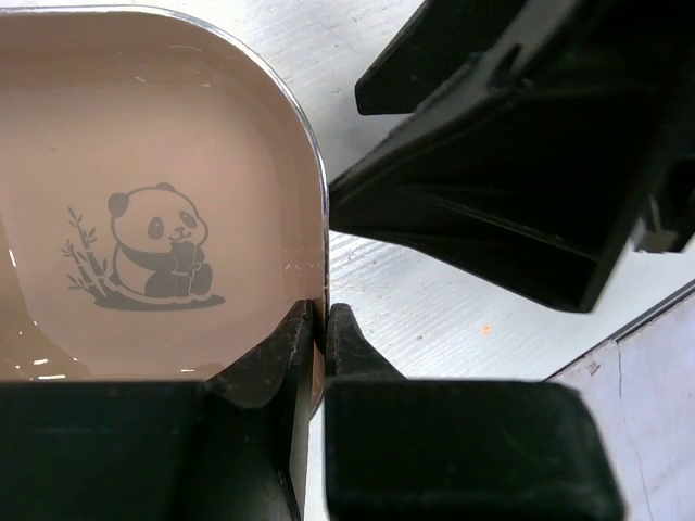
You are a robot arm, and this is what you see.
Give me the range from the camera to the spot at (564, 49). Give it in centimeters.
6.6 cm
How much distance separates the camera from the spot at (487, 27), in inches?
5.1 in
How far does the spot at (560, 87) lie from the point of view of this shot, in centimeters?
7.1 cm
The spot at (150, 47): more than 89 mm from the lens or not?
Yes
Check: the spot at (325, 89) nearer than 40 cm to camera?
Yes
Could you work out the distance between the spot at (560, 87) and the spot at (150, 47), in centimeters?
14.8 cm
